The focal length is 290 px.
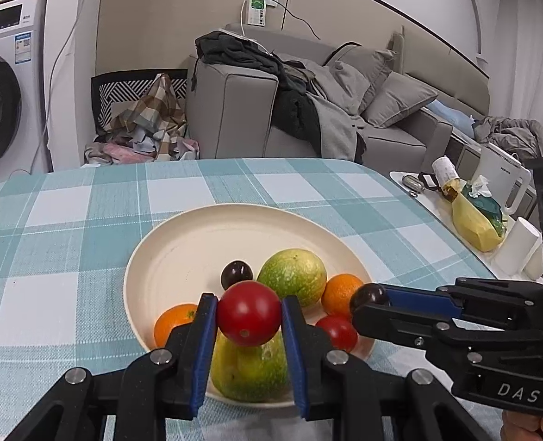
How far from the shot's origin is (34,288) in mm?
170

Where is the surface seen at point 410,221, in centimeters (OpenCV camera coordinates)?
(20.7, 0.1, 38.6)

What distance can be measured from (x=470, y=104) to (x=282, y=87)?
2422 mm

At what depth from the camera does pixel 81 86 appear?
0.813 metres

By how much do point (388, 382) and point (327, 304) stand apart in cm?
13.3

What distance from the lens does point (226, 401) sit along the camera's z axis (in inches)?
4.94

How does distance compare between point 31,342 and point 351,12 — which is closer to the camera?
point 31,342

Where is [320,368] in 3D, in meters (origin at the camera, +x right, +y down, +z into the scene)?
(0.015, 0.044, 0.075)

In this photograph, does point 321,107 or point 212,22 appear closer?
point 321,107

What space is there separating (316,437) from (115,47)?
149.8 centimetres

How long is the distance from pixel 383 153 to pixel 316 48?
0.709m

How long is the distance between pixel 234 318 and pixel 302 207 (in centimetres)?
25.0

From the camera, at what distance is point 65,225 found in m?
0.238

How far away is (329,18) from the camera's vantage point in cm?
132.4

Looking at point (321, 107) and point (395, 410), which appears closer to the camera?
point (395, 410)

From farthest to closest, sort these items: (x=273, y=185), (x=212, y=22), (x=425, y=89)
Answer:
(x=425, y=89) → (x=212, y=22) → (x=273, y=185)

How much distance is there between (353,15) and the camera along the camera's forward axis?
1.351 meters

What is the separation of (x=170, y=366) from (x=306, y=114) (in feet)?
3.248

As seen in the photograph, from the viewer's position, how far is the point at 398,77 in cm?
126.4

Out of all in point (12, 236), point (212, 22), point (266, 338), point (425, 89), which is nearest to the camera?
point (266, 338)

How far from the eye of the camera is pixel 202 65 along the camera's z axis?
3.098 feet

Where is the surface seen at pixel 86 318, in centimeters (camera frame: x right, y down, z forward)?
(-13.6, 7.3, 16.8)

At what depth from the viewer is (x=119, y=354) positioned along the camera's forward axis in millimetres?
155
